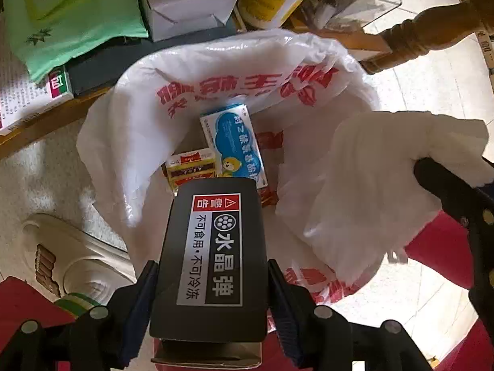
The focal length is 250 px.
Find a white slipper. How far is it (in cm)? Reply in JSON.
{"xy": [69, 254], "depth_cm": 29.8}
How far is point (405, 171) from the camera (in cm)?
8.9
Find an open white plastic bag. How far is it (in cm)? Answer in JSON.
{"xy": [213, 73], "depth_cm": 17.9}
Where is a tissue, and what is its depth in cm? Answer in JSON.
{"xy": [398, 162], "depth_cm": 9.0}
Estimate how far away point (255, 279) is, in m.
0.102
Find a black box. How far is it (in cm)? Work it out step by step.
Location: (215, 250)
Edges: (159, 269), (267, 274)
Apparent size = sqrt((267 - 159)^2 + (274 - 269)^2) = 108 px
Actual size: about 4.9 cm
Depth = focal length * actual size / apparent size = 250 * 4.9 / 108 = 11.3 cm
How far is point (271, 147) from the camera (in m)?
0.352
